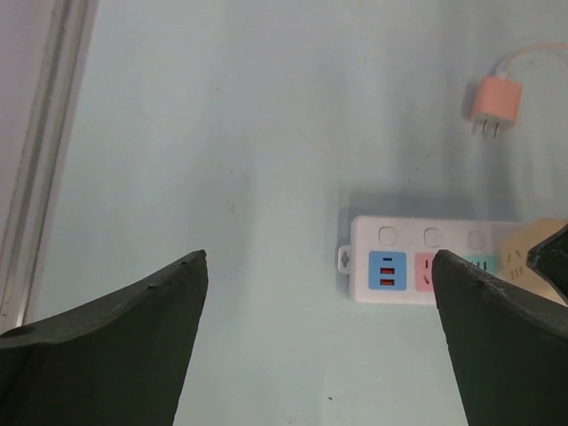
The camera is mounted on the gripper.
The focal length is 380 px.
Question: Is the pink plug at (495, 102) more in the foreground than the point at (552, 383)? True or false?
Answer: False

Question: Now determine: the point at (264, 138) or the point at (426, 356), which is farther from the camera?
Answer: The point at (264, 138)

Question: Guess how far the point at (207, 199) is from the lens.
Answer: 38.6 cm

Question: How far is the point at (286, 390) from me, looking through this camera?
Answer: 34.7 cm

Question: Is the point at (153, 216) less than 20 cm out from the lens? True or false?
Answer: False

